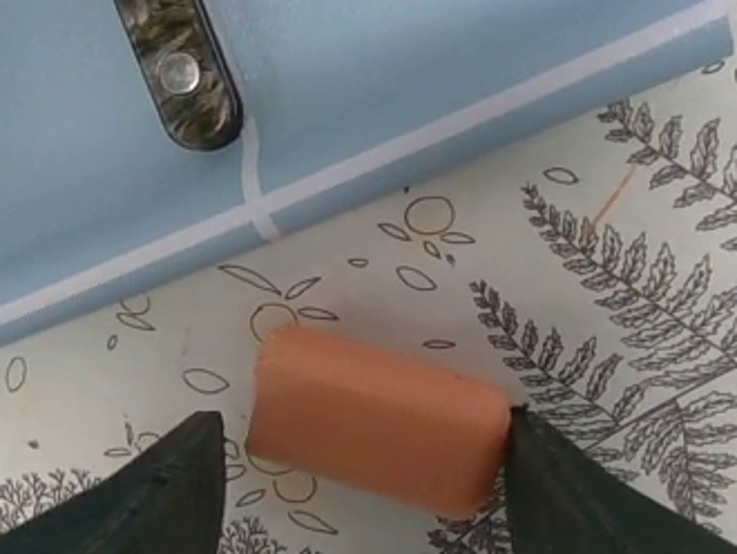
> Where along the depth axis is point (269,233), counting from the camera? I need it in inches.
5.3 in
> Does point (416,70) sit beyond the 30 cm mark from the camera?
no
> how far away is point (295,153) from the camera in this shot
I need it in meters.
0.137 m
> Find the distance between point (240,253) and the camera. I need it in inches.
6.1 in
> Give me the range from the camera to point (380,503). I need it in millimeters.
159 mm
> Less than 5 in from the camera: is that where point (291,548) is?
no
